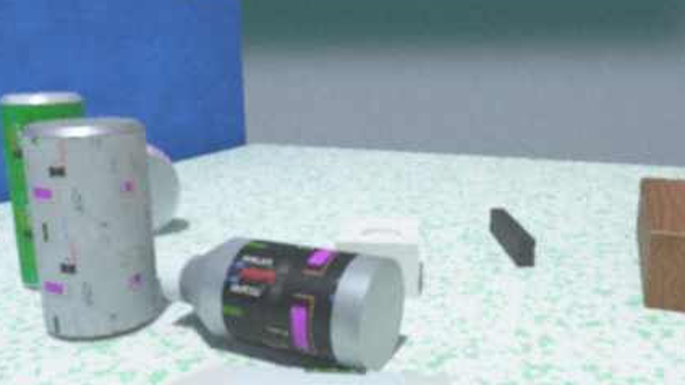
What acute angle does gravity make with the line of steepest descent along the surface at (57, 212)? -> around 0°
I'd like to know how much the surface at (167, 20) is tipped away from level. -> around 90°
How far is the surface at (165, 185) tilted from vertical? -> around 1°
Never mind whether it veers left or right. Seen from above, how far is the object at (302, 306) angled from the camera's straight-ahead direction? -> around 63°
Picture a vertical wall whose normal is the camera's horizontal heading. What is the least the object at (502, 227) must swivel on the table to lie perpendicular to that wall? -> around 1°
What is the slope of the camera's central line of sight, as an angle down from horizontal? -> around 12°
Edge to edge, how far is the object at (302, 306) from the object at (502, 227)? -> around 16 centimetres
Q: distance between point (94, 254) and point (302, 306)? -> around 13 centimetres
